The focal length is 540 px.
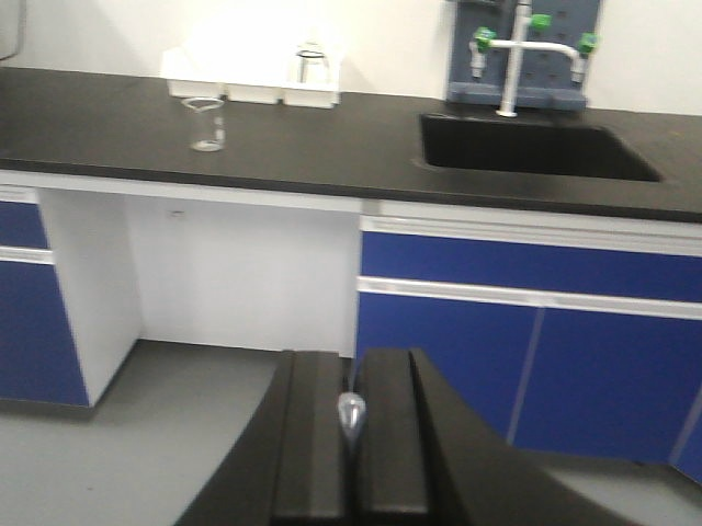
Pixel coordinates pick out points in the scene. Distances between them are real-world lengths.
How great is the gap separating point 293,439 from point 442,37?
5.490 feet

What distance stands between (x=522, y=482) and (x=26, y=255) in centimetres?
132.4

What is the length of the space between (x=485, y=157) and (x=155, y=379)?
3.720 feet

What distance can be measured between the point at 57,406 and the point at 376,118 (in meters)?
1.155

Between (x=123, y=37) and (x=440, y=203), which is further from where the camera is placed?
(x=123, y=37)

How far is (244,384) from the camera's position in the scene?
1.546 metres

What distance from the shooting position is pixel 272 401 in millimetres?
97

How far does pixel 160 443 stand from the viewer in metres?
1.359

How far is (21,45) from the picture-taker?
1.681 metres

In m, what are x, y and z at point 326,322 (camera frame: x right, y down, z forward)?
(-0.079, 0.231, 1.616)

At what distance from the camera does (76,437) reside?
4.500 ft

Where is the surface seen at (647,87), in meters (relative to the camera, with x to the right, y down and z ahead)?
(0.878, -0.474, 1.627)

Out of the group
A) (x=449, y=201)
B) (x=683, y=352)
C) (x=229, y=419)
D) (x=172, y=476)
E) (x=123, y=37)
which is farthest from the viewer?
(x=123, y=37)

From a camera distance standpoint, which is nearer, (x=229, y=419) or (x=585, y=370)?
(x=585, y=370)

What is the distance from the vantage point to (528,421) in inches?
49.50

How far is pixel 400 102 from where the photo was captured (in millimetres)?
1601

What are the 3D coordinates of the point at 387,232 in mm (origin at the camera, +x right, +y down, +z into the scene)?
(70, -26, 1084)

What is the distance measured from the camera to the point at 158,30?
1.639 m

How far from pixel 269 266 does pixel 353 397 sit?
145.9 centimetres

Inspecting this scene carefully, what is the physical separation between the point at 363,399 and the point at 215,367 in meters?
1.591

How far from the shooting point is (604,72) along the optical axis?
1.619 meters

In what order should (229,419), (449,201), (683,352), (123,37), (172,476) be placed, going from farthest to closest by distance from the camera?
(123,37) → (229,419) → (172,476) → (683,352) → (449,201)

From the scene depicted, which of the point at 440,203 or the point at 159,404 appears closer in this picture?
the point at 440,203
